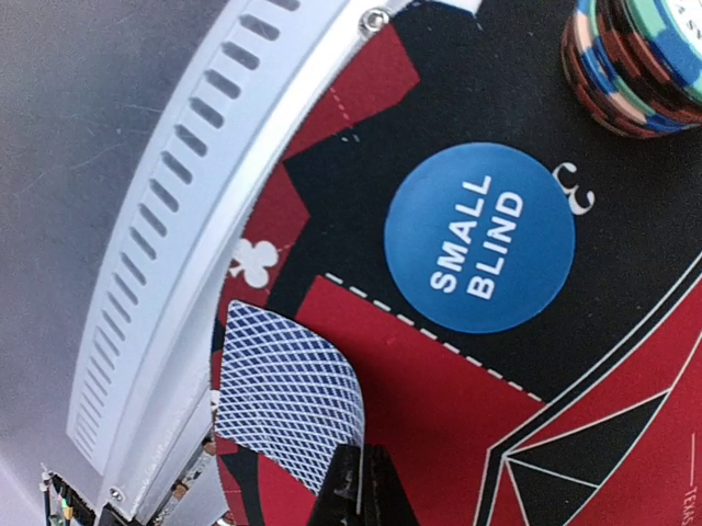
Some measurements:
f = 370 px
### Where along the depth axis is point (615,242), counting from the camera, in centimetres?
The depth is 8.3 cm.

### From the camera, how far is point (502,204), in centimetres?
About 8.5 cm from the camera.

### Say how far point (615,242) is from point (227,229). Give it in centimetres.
Roughly 11.4 cm in a straight line.

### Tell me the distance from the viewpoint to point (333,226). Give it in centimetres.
Depth: 9.8 cm.

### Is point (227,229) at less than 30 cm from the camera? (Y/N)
Y

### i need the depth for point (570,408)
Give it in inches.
The camera is 3.7 in from point (570,408).

